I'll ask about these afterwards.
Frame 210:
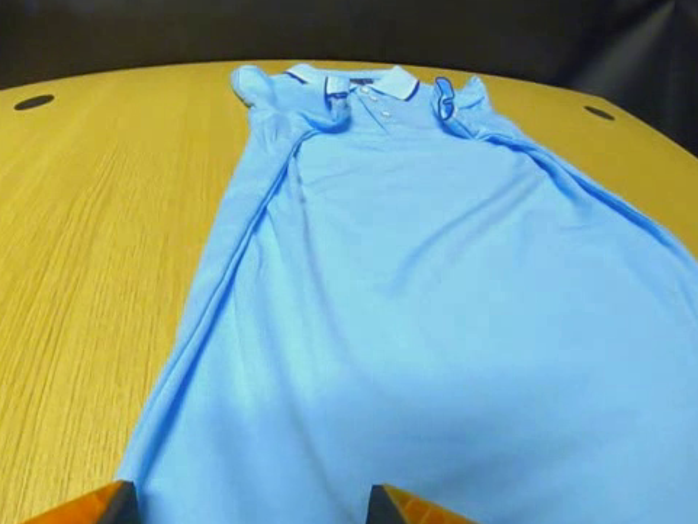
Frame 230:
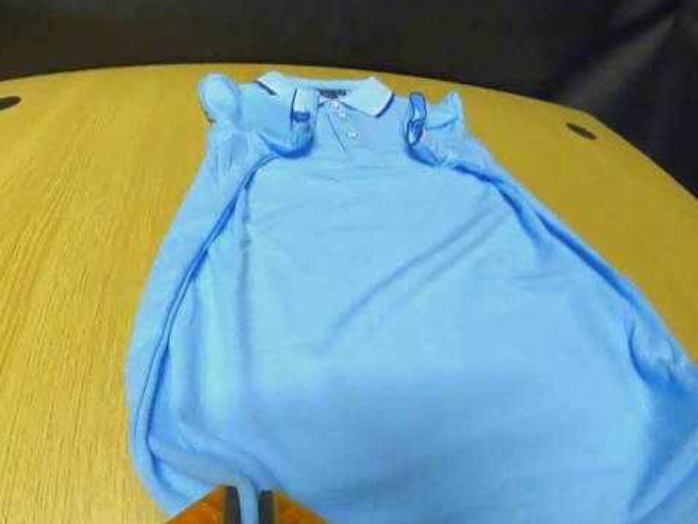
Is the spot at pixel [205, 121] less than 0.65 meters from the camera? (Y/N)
Y.
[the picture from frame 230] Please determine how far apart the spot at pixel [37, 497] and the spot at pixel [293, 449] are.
0.113 meters.
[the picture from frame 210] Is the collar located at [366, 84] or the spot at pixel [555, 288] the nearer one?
The spot at pixel [555, 288].
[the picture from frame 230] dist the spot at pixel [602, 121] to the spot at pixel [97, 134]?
0.835 meters.
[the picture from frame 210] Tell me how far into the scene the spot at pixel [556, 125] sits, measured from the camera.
0.515 meters.
